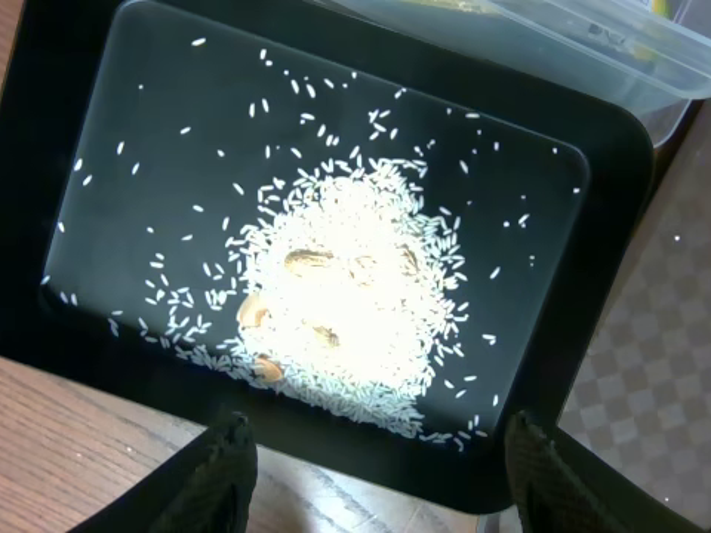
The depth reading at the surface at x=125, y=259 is 249 millimetres.
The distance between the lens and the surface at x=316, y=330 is 243 millimetres.
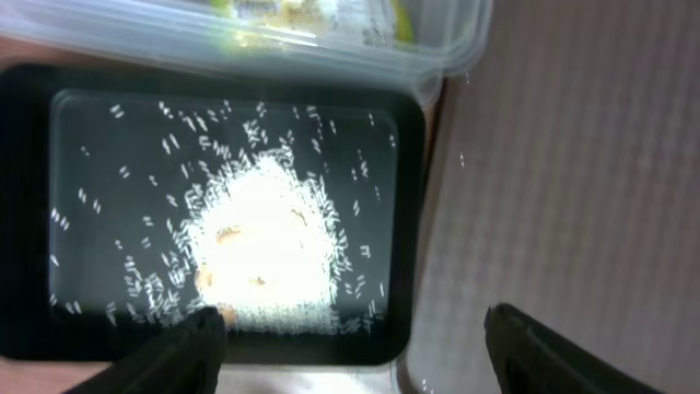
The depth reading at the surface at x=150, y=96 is 249 millimetres.
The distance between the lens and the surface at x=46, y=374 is 259 millimetres.
